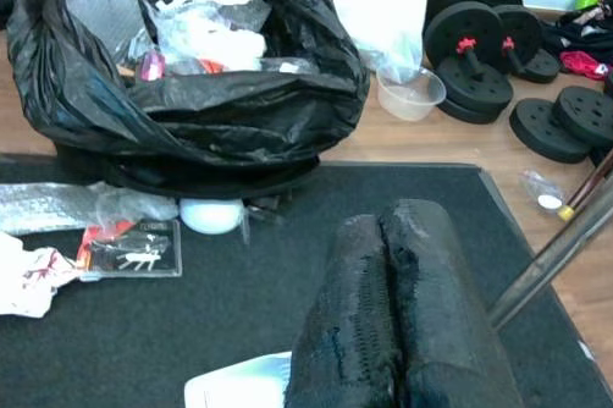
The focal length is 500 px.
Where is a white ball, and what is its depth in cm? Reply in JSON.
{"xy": [211, 215], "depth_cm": 71.2}
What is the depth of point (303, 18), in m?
0.811
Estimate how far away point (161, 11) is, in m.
0.760
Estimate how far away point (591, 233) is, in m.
0.292
